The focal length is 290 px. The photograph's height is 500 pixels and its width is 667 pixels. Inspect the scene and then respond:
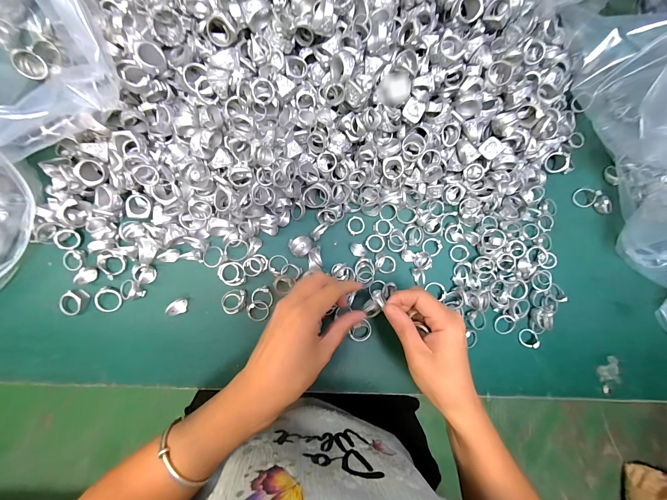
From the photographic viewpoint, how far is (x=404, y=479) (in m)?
0.22

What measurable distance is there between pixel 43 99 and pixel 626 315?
0.67 meters

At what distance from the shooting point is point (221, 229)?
1.049ft

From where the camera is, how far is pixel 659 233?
1.172ft

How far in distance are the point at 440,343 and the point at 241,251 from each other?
0.750ft

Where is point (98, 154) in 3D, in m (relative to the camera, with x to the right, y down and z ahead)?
(-0.224, -0.091, 0.280)

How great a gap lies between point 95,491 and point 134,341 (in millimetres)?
122

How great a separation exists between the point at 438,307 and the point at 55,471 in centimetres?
127.8

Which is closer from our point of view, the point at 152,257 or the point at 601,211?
the point at 152,257

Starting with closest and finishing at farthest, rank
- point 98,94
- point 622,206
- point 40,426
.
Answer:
point 98,94 → point 622,206 → point 40,426

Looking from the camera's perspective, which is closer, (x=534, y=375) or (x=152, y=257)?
(x=152, y=257)

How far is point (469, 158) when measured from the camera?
0.34 metres

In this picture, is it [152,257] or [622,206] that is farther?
[622,206]

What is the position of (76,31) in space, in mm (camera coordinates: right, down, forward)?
(-185, -157, 211)

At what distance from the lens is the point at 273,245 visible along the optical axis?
337 mm

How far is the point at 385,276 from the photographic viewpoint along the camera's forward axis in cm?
34.4

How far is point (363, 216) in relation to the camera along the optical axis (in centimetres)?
35.2

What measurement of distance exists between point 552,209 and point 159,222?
1.579 feet

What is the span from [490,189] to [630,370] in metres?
0.30

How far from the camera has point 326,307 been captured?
0.24 m

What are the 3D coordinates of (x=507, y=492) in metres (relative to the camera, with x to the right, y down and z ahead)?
(0.155, 0.217, 0.263)

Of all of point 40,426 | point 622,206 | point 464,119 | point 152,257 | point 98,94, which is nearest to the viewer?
point 98,94

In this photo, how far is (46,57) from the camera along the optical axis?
30.7cm
